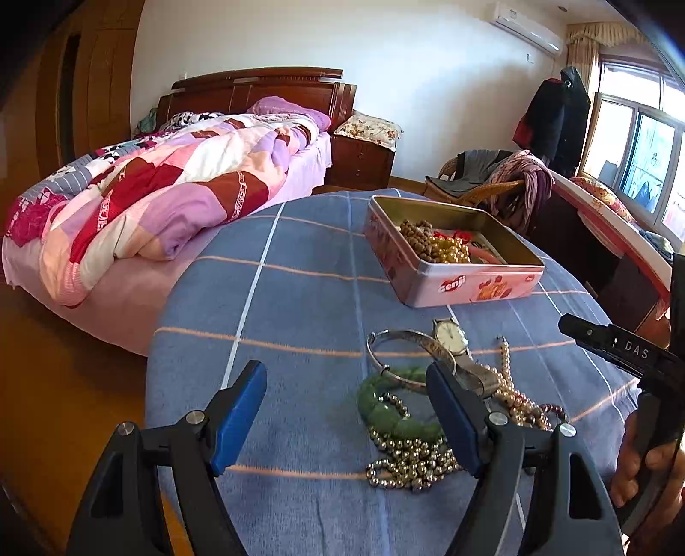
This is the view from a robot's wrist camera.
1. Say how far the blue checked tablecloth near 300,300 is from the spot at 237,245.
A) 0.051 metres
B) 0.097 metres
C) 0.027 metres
B)
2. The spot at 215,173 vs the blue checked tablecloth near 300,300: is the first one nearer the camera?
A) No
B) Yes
A)
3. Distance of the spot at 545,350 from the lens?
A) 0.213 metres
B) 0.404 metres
A)
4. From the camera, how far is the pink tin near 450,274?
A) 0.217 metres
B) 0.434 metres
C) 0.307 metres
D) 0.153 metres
A)
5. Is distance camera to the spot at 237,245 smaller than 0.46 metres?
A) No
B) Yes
B)
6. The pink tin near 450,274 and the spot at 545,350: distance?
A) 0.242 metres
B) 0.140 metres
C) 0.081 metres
B)
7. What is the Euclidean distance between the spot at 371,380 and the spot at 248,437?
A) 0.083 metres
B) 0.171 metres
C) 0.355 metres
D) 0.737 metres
A)
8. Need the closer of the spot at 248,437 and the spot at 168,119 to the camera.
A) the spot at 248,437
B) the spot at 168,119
A)
